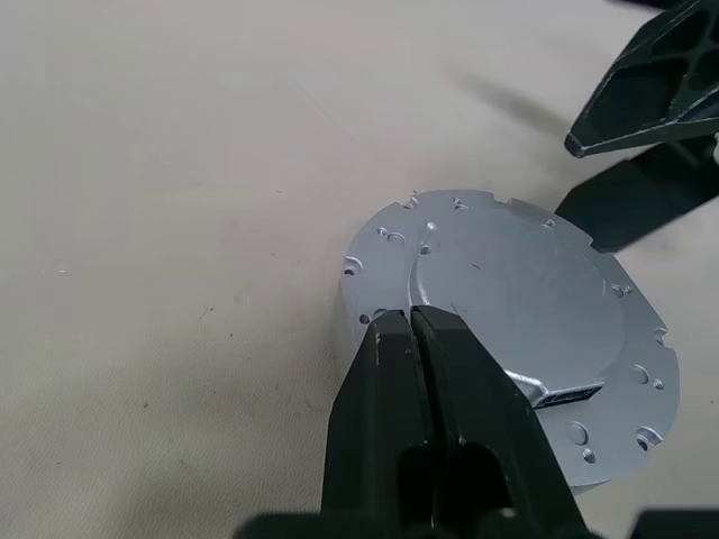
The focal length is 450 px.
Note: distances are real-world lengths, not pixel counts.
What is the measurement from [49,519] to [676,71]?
0.19 m

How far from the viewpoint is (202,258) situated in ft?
0.50

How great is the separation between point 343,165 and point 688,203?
5.17 inches

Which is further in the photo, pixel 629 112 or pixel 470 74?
pixel 470 74

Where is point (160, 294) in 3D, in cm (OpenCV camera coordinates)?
(-6.4, 0.7, 14.2)

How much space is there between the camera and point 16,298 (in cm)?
13.1

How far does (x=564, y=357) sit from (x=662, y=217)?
76 mm

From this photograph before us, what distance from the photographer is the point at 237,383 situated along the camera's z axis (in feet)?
0.43

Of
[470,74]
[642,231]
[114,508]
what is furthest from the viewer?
[470,74]

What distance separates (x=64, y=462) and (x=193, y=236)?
79 millimetres

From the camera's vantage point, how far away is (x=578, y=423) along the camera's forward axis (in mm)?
108

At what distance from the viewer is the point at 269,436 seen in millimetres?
124

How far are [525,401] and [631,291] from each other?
0.09 meters

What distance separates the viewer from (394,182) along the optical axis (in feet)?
0.65

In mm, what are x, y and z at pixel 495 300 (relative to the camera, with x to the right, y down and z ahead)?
(38, 8, 124)

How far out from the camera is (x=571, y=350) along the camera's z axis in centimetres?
11.9

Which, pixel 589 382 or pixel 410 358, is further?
pixel 589 382

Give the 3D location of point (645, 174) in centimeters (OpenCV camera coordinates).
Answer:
(10.1, -3.5, 15.6)

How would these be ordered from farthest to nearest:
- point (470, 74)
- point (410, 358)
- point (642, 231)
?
point (470, 74) → point (642, 231) → point (410, 358)

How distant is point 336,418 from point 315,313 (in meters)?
0.08

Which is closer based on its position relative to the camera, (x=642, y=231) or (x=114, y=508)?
(x=114, y=508)

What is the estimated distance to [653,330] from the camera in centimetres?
12.9

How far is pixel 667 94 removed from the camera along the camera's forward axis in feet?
0.38
